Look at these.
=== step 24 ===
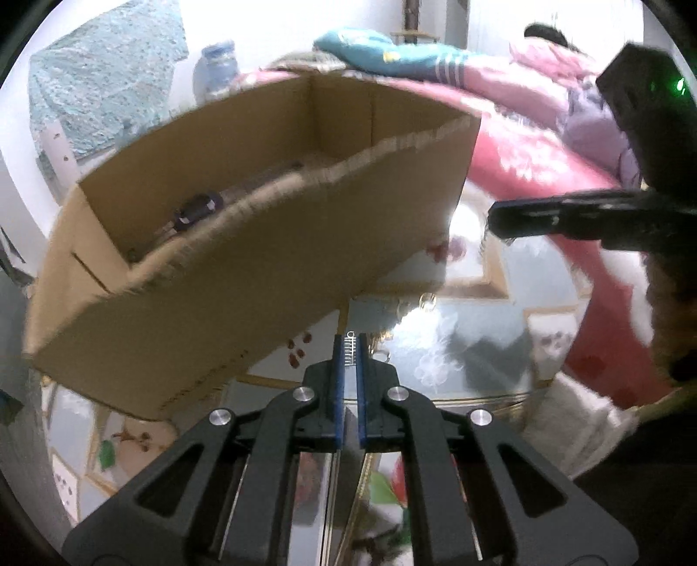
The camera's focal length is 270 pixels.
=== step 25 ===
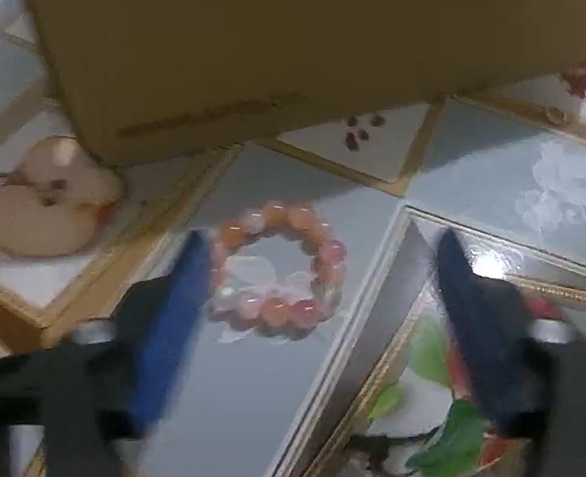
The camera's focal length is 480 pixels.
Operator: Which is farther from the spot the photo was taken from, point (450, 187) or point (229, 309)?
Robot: point (450, 187)
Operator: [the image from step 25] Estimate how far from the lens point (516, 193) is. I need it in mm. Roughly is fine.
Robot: around 197 millimeters
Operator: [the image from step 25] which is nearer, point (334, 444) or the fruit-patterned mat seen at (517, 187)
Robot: point (334, 444)
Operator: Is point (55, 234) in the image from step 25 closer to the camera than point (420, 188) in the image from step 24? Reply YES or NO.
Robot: NO
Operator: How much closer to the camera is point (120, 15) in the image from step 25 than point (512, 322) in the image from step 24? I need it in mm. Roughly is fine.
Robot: 42 millimeters
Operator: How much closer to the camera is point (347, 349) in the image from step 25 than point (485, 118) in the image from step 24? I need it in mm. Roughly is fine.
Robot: 217 millimeters
